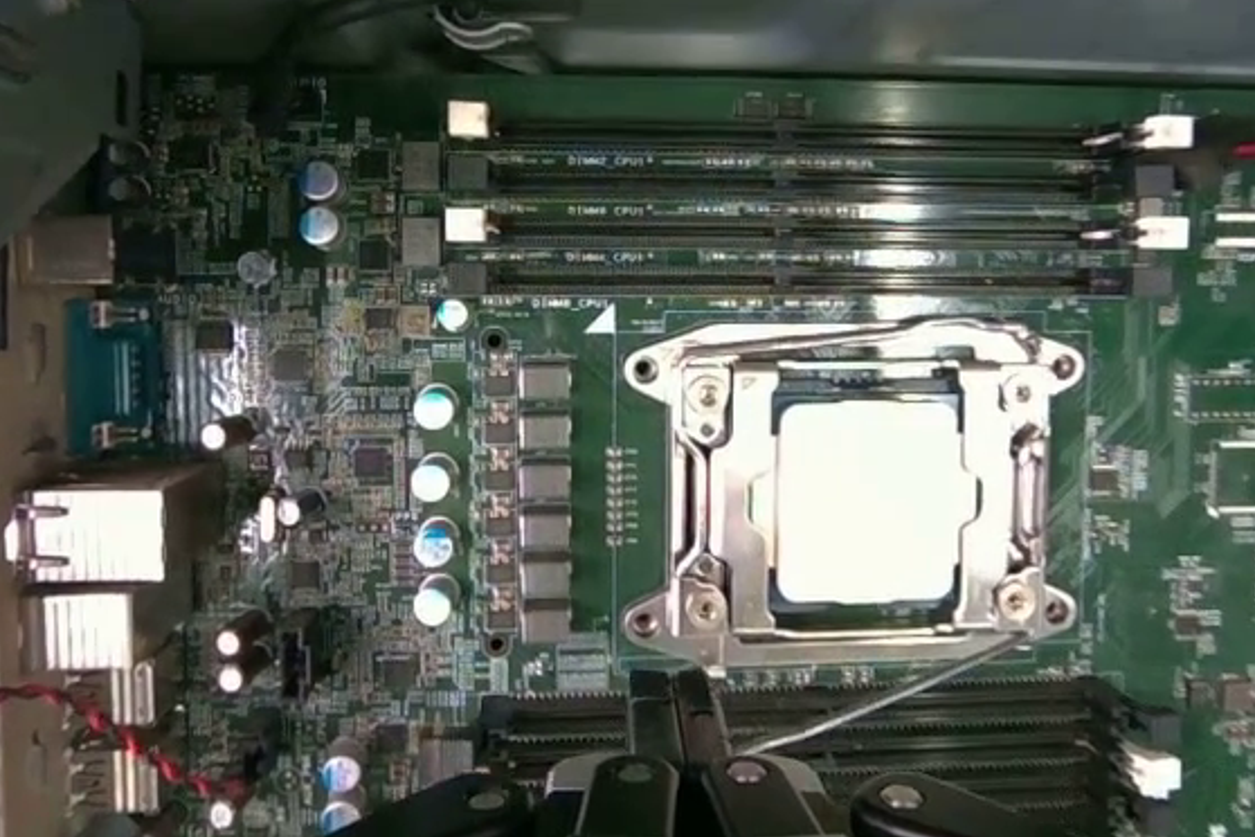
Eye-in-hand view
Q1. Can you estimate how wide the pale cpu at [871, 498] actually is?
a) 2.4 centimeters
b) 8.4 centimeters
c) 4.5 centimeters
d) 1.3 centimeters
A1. c

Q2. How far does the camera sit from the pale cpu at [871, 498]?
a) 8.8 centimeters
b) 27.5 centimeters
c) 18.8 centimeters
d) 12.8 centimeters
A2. c

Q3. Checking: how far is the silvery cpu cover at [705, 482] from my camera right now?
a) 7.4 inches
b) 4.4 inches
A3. a

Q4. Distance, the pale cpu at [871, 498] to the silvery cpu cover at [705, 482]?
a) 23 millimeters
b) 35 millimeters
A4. b

